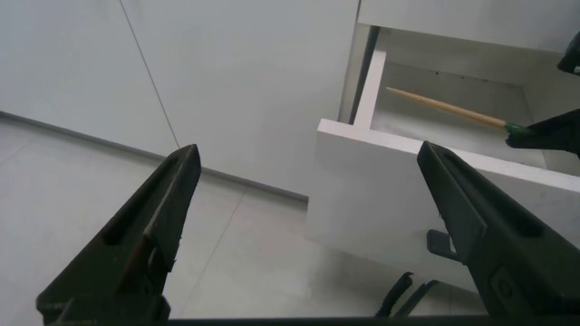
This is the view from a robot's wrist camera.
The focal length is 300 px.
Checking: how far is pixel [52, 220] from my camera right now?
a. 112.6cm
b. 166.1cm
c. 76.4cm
c
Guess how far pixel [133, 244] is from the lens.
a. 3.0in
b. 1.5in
a
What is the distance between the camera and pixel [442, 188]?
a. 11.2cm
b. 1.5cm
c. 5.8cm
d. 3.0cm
a
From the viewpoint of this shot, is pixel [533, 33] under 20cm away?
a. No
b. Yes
a
